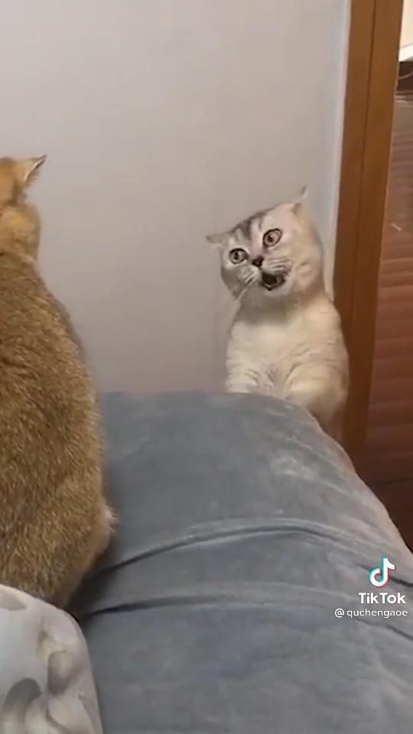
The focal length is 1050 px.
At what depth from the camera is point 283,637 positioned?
3.05 feet

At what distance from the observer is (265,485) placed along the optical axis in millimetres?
1122

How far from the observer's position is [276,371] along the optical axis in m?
1.51

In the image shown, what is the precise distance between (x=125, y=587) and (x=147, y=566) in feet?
0.12

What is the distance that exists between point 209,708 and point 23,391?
303 mm

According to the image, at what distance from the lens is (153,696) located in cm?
88

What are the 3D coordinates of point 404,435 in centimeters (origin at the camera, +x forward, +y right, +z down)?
(209, 40, 14)

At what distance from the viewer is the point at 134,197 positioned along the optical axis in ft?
5.57

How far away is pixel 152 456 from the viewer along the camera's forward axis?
120 cm

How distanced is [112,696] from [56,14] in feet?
3.48

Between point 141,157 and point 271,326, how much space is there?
1.26 feet

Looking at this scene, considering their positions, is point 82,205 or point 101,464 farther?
point 82,205

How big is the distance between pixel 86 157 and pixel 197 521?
0.78 m

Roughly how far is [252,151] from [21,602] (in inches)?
43.4

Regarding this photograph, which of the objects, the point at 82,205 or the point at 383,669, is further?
the point at 82,205

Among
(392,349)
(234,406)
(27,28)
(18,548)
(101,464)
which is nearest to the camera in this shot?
(18,548)

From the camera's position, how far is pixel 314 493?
1.11m

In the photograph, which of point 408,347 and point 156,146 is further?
point 408,347

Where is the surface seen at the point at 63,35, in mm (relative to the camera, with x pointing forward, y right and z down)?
(1575, -214, -498)

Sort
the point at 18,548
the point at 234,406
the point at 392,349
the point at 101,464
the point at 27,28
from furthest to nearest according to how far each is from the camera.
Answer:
the point at 392,349 → the point at 27,28 → the point at 234,406 → the point at 101,464 → the point at 18,548

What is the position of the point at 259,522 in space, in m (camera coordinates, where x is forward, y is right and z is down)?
(1.07, 0.05, 0.16)

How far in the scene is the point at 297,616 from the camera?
3.12 feet

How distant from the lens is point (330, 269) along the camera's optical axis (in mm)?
1812
